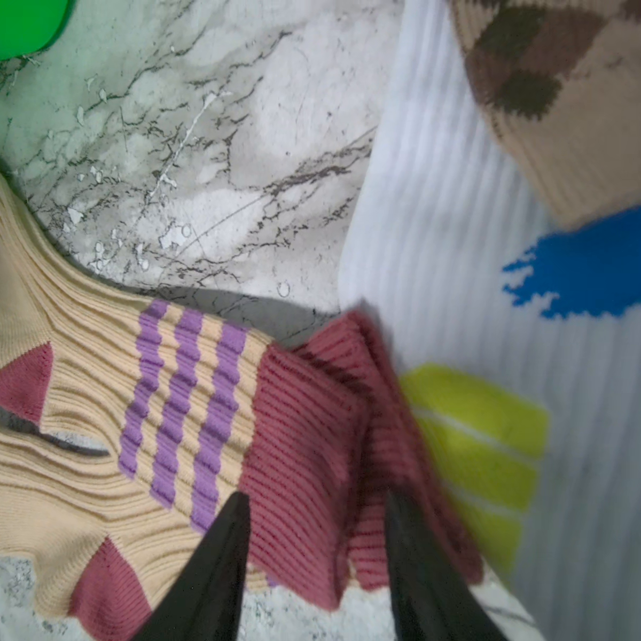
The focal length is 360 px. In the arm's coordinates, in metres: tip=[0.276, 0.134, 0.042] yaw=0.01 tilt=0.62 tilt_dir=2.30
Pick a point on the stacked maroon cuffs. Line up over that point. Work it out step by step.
Stacked maroon cuffs: at (305, 460)
Where the gripper would land: (337, 493)
Gap right in the picture ~ -0.013 m
Gap up in the picture ~ 0.006 m
Picture right, in the arm's axes = (cos(yaw), sin(yaw)) = (cos(0.01), sin(0.01)) = (1.000, 0.010)
Picture up, in the arm's axes = (-sin(yaw), cos(yaw)) = (-0.010, 1.000)
Move = gap right * picture right + gap up * picture up = -0.013 * (1.000, 0.010) + 0.006 * (-0.010, 1.000) = (-0.013, 0.006) m
New position = tip + move = (0.276, 0.134) + (-0.013, 0.006) = (0.263, 0.140) m
Length of the move = sqrt((-0.013)**2 + 0.006**2) = 0.014 m
Lined up already (within 0.02 m)? 0.014 < 0.02, so yes
